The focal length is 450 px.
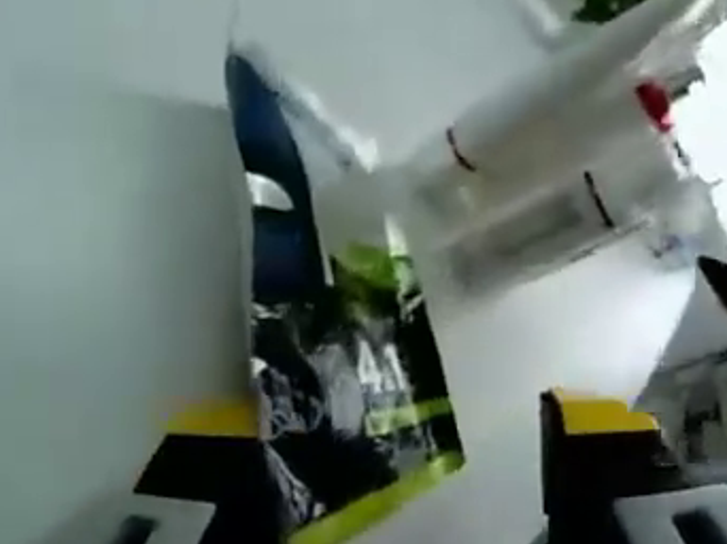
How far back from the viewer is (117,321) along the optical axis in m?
0.109

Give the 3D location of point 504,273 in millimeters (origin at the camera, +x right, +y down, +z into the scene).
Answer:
(68, 2, 212)

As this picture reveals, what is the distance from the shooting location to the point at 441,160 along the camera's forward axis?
8.38 inches

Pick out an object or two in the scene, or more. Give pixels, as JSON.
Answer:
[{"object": "pouch", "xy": [334, 383]}]

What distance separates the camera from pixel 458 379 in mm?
198

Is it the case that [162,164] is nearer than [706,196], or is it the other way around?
[162,164]

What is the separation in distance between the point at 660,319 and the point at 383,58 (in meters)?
0.570

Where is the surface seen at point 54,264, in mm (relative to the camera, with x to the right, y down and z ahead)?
(-83, 1, 100)

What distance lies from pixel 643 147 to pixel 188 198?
0.583 ft

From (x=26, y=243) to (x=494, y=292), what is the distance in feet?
0.737

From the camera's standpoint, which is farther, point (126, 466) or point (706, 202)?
point (706, 202)

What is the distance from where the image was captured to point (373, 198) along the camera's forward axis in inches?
7.55

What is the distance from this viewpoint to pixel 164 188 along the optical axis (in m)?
0.132

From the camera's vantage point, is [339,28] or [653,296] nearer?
[339,28]

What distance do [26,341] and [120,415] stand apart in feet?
0.100

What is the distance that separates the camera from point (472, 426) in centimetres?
19.1

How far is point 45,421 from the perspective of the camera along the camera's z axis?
0.085 meters

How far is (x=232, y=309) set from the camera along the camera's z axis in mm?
135
